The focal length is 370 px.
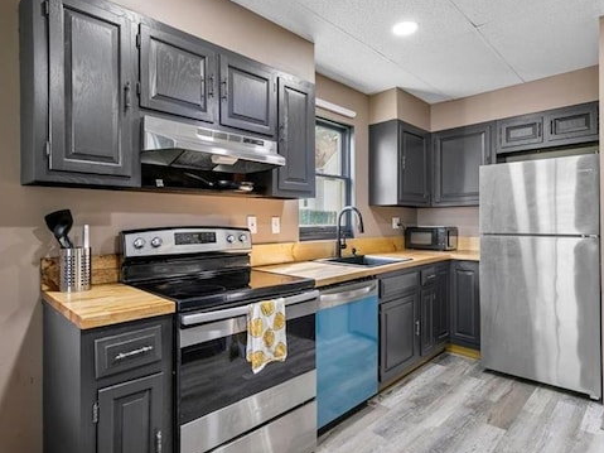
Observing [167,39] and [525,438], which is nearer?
[167,39]

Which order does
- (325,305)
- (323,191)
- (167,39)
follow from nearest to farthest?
(167,39) < (325,305) < (323,191)

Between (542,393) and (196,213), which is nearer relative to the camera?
(196,213)

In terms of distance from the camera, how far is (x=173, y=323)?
146 cm

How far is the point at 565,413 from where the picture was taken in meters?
2.45

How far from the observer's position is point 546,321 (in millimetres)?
2796

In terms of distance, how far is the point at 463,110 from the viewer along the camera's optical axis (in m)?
3.85

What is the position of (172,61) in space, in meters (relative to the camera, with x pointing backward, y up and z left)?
(-1.85, 0.82, 0.65)

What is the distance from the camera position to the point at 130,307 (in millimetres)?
1355

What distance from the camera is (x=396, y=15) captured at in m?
2.32

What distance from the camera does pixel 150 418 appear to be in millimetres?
1412

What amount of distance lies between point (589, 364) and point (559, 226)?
97 cm

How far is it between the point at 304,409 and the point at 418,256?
1.85 metres

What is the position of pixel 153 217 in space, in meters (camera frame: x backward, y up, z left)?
(-2.03, 0.05, 0.81)

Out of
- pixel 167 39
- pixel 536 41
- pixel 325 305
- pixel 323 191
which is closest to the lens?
pixel 167 39

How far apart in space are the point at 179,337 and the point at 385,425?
1516 mm

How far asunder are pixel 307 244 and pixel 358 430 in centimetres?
134

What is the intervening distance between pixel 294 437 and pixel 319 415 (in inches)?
10.7

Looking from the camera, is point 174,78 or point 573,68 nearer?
point 174,78

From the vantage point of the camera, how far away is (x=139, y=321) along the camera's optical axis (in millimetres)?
1368

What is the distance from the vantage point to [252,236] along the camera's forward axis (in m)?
2.55

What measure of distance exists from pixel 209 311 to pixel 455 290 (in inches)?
103

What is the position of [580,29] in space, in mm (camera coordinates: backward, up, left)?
(-2492, 1327, -1878)
